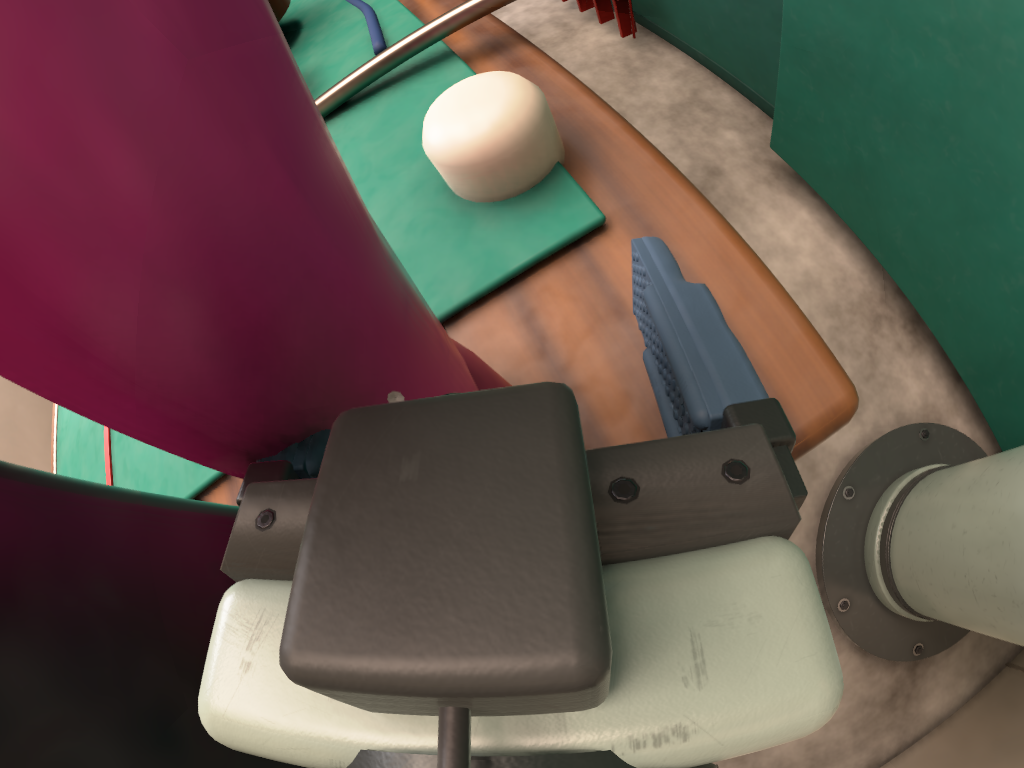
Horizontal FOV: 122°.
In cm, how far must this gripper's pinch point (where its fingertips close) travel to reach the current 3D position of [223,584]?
16.3

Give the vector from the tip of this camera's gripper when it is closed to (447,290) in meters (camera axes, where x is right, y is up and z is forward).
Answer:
(-0.039, 0.030, 0.147)

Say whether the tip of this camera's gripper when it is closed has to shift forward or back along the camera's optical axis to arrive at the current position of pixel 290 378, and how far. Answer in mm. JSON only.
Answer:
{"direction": "back", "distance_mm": 71}

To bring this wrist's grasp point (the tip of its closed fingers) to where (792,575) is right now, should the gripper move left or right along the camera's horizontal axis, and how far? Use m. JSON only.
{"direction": "right", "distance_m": 0.040}

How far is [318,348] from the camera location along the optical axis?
3.45 inches

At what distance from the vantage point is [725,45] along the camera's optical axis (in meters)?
1.002

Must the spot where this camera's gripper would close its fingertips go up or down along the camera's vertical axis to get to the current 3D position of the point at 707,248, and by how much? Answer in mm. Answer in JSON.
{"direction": "up", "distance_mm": 52}

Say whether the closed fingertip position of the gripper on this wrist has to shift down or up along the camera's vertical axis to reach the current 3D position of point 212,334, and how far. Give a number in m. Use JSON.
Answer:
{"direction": "down", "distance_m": 0.022}

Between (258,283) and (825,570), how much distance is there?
0.967m

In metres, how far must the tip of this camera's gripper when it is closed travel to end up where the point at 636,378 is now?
0.128

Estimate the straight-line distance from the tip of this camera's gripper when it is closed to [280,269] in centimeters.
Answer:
9.3

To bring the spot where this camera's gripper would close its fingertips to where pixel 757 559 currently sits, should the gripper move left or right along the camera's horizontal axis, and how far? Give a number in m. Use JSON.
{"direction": "right", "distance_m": 0.036}

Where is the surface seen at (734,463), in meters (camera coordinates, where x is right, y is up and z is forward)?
(0.034, -0.012, 0.068)

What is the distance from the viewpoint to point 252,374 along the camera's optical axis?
0.249 ft

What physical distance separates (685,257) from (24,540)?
0.337 metres

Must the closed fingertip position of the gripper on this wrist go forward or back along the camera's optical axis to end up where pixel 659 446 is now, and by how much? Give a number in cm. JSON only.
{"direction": "back", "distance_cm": 8.2}

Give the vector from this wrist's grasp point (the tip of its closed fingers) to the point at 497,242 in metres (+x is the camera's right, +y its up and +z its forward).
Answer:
(-0.007, 0.062, 0.145)

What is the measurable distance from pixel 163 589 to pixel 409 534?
0.527 ft

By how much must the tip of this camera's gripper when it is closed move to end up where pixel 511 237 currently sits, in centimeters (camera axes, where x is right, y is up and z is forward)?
(0.2, 6.4, 14.3)

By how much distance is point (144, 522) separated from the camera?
0.464 ft
